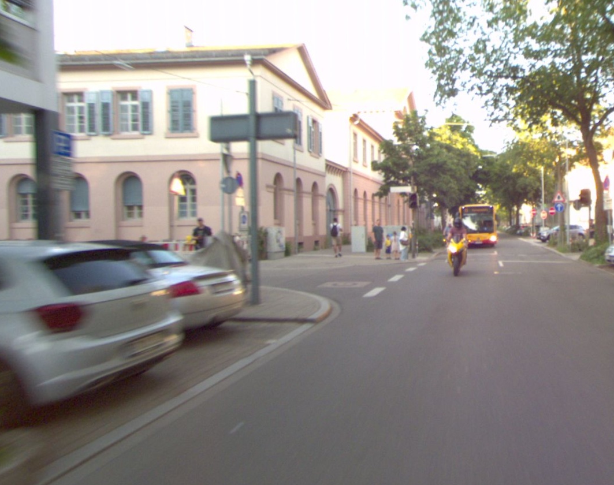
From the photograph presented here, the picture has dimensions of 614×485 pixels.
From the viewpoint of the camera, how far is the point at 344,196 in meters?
37.8

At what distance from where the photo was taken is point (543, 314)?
341 inches

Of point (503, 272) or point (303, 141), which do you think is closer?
point (503, 272)

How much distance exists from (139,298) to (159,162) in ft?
71.5

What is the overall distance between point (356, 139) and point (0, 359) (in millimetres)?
37199

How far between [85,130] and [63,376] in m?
23.9

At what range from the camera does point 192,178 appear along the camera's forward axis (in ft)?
83.5

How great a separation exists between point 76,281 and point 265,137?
218 inches

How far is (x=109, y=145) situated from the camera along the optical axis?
26352mm

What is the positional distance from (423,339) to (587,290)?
6.29 metres

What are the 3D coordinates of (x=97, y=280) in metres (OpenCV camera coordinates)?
(-1.72, 0.33, 5.44)

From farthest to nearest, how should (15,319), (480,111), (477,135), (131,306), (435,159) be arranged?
1. (477,135)
2. (435,159)
3. (480,111)
4. (131,306)
5. (15,319)

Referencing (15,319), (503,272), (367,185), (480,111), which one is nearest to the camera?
(15,319)

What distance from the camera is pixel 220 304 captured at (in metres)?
7.81

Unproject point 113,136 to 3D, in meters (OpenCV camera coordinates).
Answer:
(-7.74, -4.67, 26.23)

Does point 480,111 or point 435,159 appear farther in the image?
point 435,159

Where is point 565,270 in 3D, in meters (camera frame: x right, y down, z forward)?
(8.89, 0.98, 16.46)

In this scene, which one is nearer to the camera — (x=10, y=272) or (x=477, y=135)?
(x=10, y=272)

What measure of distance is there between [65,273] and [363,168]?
1484 inches

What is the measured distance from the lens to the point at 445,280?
14.5 m

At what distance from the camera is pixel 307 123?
29472 mm

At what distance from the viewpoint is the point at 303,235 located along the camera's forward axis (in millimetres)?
29108

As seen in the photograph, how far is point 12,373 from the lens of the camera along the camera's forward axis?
460cm
